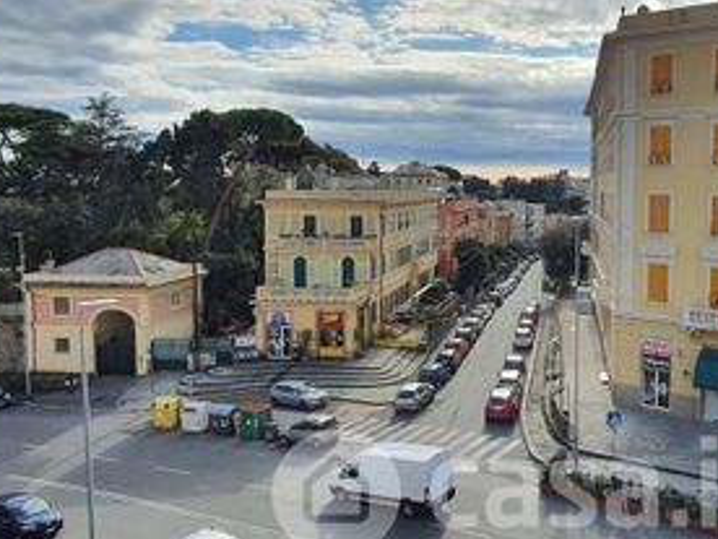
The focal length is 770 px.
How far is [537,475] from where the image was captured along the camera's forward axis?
2630 cm

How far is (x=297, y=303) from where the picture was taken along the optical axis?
44.7 m

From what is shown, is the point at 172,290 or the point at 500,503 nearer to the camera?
the point at 500,503

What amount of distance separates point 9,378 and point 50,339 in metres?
3.01

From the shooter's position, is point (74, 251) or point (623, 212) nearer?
point (623, 212)

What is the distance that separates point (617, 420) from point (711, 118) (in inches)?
466

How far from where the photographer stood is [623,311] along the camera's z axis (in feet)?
102

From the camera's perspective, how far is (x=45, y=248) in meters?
56.4

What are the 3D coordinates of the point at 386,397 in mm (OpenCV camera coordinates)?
(1545, 6142, 38320)

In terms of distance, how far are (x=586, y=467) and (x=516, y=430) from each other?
6010mm

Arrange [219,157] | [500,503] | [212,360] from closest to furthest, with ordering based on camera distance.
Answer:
[500,503] < [212,360] < [219,157]

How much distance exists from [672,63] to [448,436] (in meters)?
17.4

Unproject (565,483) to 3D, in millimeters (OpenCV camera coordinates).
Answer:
(6739, 6928, 24593)

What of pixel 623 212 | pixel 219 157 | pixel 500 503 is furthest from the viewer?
pixel 219 157

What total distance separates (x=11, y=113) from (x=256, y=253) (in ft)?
81.1

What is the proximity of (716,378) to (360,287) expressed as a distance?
22.7m

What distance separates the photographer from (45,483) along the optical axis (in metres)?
30.1

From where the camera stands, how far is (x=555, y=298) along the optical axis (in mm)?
68574

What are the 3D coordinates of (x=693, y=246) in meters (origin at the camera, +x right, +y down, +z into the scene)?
(13.02, -0.87, 28.33)

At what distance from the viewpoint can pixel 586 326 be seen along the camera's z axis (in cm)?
5176

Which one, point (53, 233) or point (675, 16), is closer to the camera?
point (675, 16)

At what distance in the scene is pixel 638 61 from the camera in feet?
94.8

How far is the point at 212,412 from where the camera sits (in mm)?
34375
